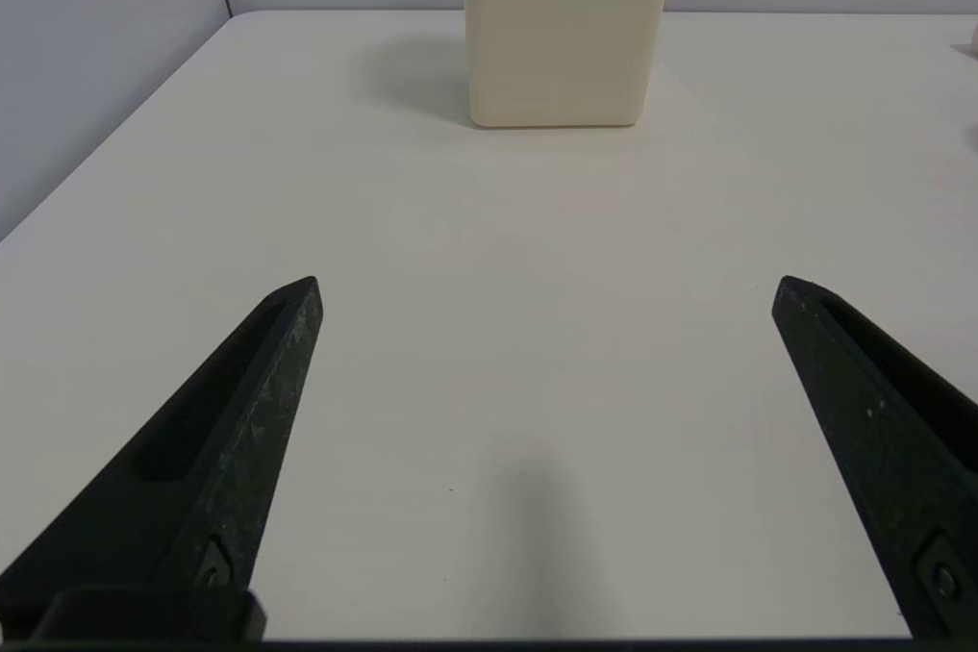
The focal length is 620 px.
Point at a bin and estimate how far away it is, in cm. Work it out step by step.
Location: (564, 47)
Endpoints: (467, 44), (654, 44)
Apparent size = 654 - 467 = 187 px
Physical size: about 10.8 cm
Depth = focal length * physical size / apparent size = 620 * 10.8 / 187 = 35.8 cm
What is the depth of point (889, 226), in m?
0.315
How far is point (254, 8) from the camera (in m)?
0.588
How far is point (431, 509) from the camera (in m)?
0.201
